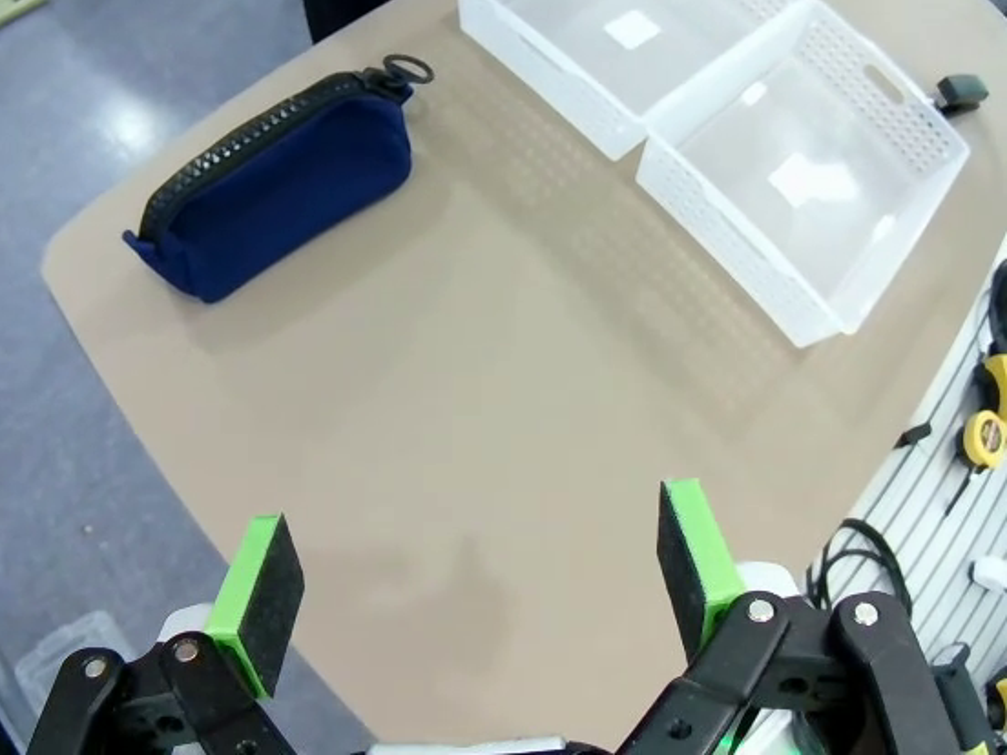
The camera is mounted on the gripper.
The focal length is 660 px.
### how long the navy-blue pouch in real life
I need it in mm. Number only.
212

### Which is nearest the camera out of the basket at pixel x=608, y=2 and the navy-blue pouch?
navy-blue pouch

